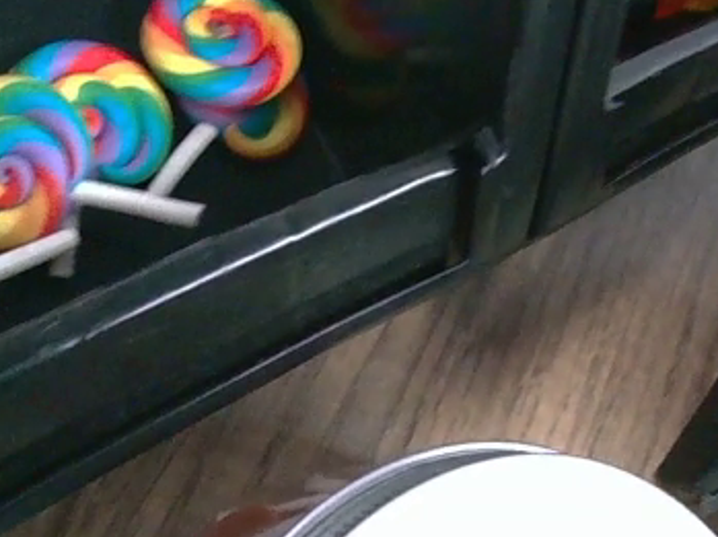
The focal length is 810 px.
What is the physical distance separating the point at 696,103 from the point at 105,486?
129 mm

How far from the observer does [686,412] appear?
0.617ft

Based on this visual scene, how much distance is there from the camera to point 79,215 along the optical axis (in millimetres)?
135

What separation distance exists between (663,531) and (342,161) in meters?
0.092

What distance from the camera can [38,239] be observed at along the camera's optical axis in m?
0.131

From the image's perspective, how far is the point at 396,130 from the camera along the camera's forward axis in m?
0.143

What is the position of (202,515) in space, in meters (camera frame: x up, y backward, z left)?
(-0.044, -0.141, 0.028)

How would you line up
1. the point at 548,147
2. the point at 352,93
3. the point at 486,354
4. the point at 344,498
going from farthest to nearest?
the point at 486,354 > the point at 352,93 > the point at 548,147 > the point at 344,498

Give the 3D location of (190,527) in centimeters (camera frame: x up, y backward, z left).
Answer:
(-4.6, -13.9, 3.0)

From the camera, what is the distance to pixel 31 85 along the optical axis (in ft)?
0.425

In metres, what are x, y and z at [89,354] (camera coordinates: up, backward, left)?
(-0.011, -0.098, 0.033)

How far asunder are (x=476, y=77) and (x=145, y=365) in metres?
0.063

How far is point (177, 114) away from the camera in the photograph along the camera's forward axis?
5.88 inches

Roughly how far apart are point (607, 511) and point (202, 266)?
0.060 m

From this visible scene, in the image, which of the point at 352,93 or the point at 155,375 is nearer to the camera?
the point at 155,375

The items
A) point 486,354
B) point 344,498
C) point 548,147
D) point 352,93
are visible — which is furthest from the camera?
point 486,354

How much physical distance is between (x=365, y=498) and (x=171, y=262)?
39mm

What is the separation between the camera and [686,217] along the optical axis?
20.1 centimetres

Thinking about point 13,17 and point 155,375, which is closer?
point 155,375

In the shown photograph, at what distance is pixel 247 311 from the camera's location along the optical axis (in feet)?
0.370

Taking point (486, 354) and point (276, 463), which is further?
point (486, 354)

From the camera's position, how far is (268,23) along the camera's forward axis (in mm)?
148

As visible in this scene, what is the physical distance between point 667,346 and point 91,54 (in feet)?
0.460
